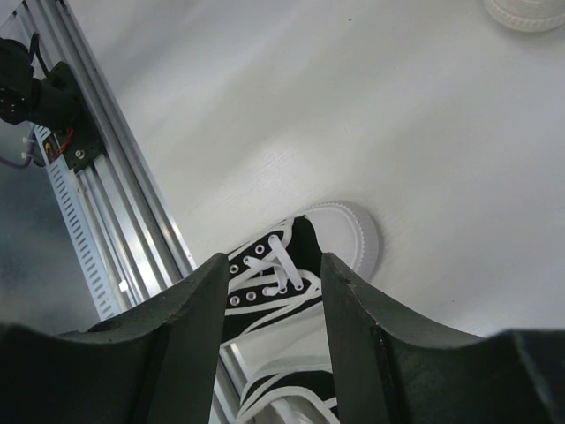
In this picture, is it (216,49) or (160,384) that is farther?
(216,49)

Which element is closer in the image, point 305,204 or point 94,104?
point 305,204

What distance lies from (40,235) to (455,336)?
0.634 metres

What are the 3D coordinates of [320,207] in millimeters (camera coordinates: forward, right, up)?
(332, 36, 7)

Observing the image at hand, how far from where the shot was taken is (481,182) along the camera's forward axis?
31.2 centimetres

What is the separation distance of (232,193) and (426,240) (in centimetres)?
22.1

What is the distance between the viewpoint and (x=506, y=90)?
0.314 meters

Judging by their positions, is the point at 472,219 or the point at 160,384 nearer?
the point at 160,384

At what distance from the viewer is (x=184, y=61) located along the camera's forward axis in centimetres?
47.5

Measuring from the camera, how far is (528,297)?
0.287 metres

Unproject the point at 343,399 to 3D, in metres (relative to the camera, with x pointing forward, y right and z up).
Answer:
(0.099, 0.018, -0.053)

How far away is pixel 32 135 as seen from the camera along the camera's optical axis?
0.585 metres

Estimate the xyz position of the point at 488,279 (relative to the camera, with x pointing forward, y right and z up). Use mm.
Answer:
(300, 180, -57)

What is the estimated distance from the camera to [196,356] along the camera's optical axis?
0.091 m

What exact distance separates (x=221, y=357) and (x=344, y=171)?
0.822 ft

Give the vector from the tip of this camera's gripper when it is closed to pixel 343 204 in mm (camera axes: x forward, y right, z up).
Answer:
(179, 62, 30)

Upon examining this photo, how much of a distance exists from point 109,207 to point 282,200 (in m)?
0.269

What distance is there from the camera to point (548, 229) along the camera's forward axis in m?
0.287

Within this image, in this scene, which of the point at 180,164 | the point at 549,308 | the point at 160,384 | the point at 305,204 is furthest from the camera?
the point at 180,164

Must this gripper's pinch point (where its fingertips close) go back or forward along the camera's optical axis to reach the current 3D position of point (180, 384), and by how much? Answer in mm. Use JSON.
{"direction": "back", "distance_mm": 72}

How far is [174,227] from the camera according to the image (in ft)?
1.460

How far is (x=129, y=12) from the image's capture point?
0.535 m

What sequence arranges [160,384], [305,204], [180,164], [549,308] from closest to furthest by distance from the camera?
[160,384] → [549,308] → [305,204] → [180,164]

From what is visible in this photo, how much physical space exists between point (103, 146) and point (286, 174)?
0.994 feet

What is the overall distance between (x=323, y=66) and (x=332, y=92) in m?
0.035

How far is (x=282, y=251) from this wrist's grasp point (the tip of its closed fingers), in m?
0.164

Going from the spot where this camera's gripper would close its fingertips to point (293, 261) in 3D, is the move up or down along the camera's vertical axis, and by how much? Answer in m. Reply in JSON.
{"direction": "down", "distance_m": 0.023}
